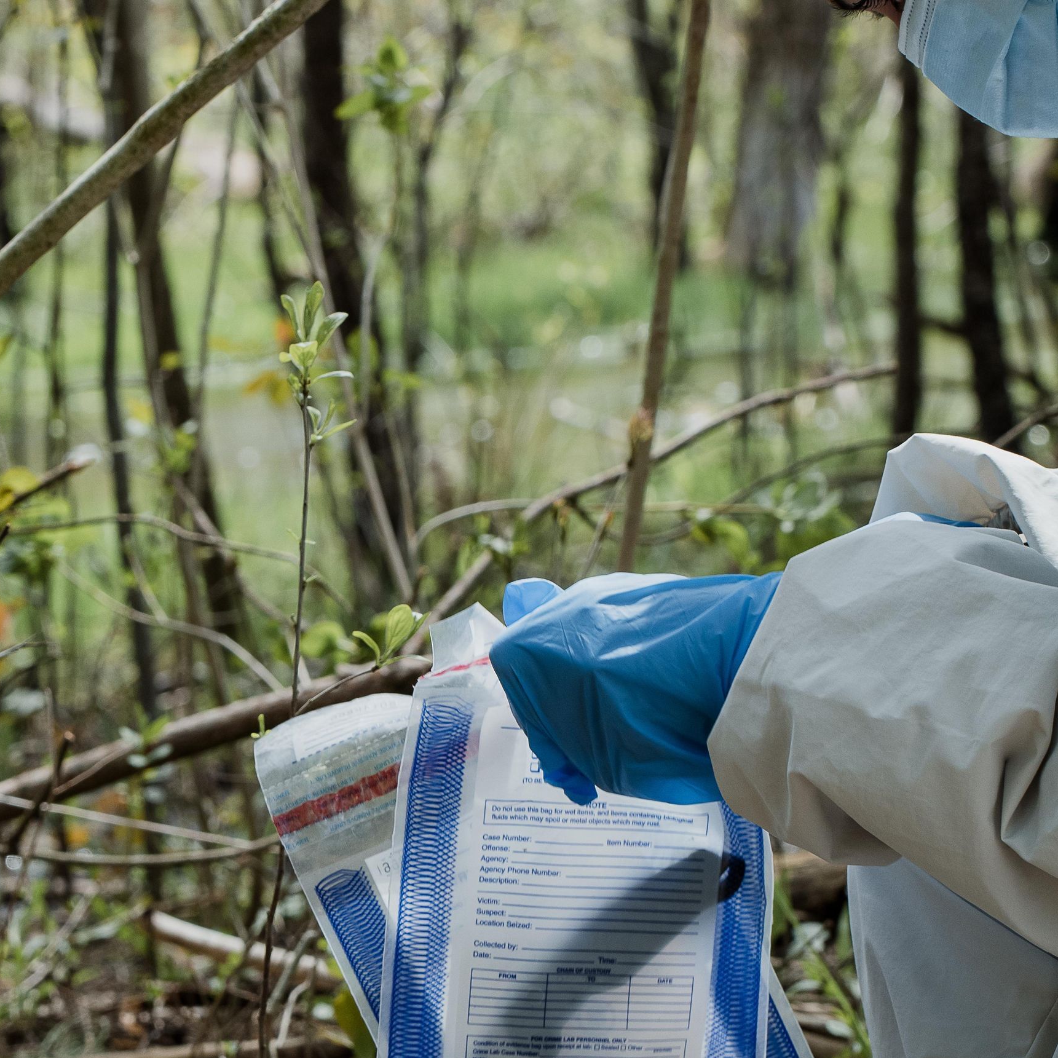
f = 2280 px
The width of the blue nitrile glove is 110 mm.
